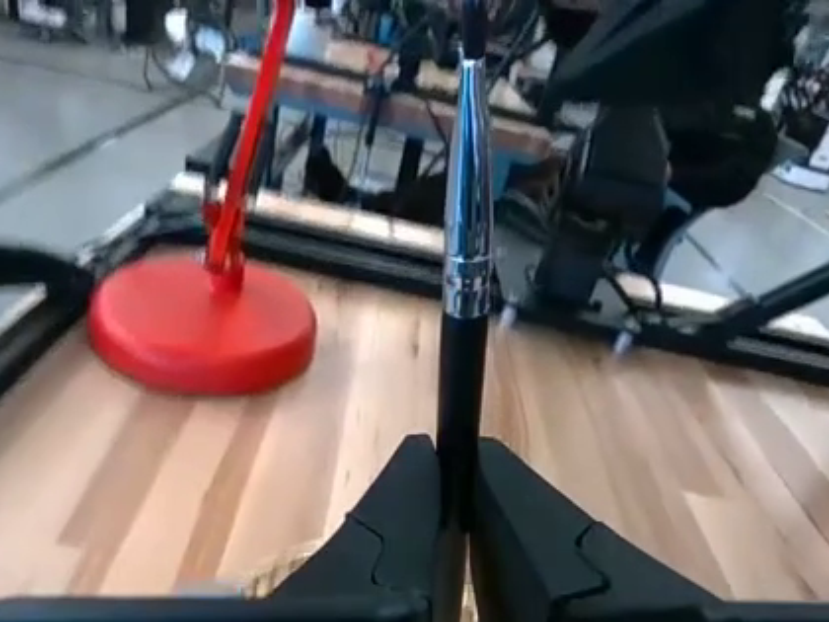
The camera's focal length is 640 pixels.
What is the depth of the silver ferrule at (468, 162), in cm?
8.8
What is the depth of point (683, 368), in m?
0.568
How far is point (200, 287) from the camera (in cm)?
43.9
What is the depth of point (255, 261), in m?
0.554
